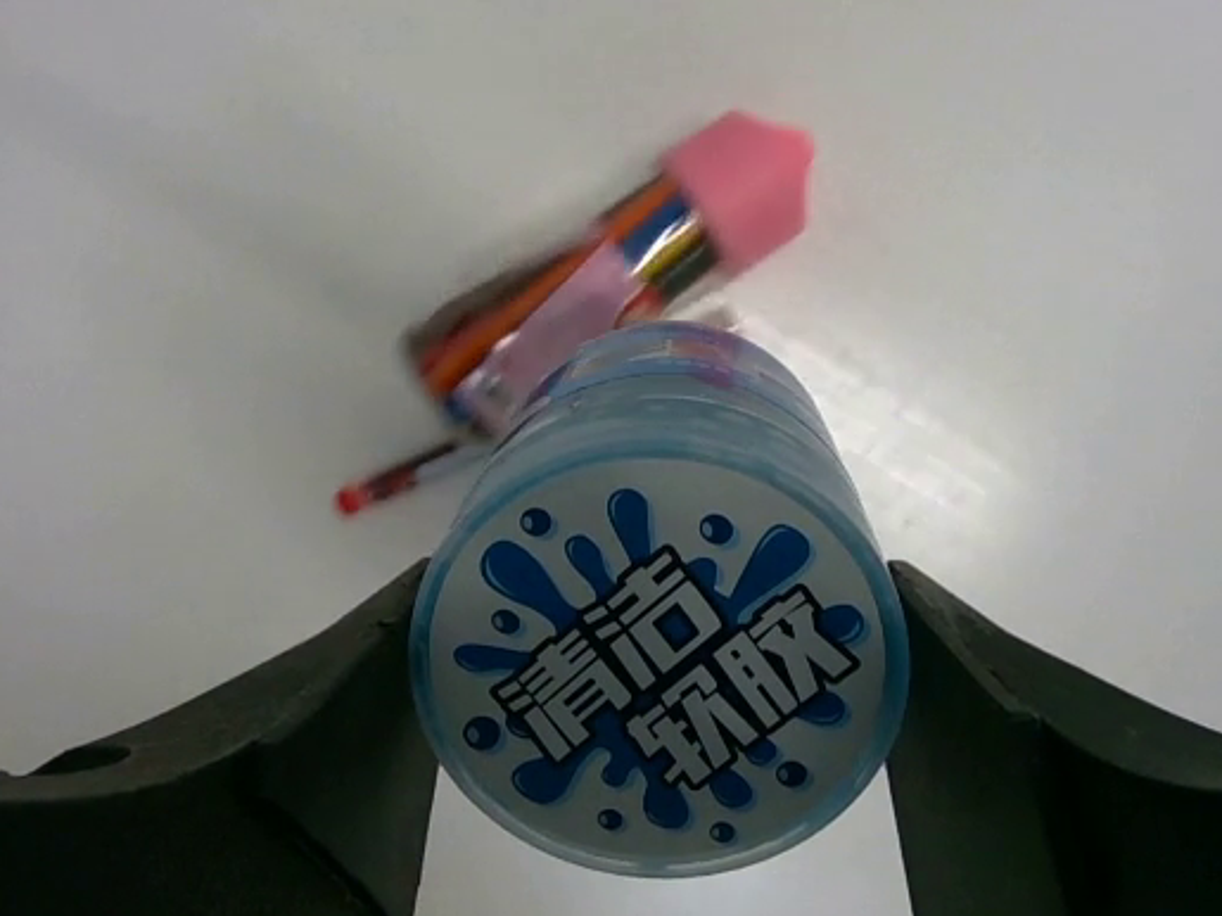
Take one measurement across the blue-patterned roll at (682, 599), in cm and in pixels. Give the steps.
True size ≈ 6.0 cm
Edges: (423, 729), (860, 510)
Size in pixels = √((860 - 423)² + (729 - 510)²) = 489 px
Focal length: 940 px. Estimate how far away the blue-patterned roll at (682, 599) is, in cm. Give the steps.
Distance from the camera = focal length · true size / size in pixels = 940 · 6.0 / 489 = 11.5 cm
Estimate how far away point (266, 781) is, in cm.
7.5
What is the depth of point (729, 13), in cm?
29.4
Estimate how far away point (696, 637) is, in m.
0.11
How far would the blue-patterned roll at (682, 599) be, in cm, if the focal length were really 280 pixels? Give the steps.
Distance from the camera = focal length · true size / size in pixels = 280 · 6.0 / 489 = 3.4 cm
